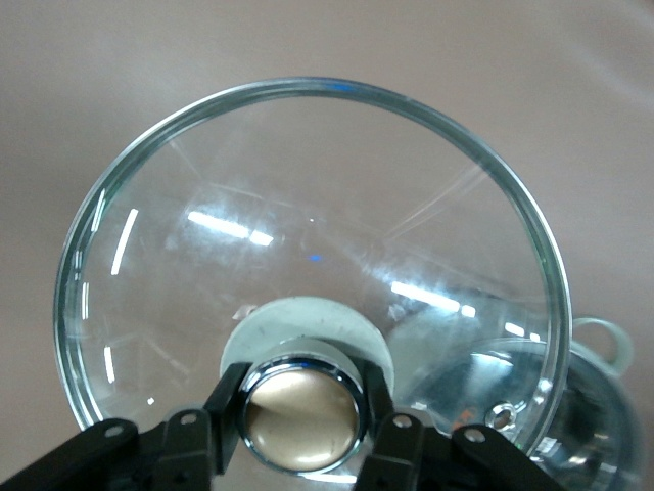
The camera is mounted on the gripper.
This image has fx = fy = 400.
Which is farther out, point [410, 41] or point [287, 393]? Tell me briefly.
Looks like point [410, 41].
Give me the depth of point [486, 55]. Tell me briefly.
About 424 mm from the camera.
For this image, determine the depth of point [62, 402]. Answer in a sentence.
I'd estimate 518 mm.
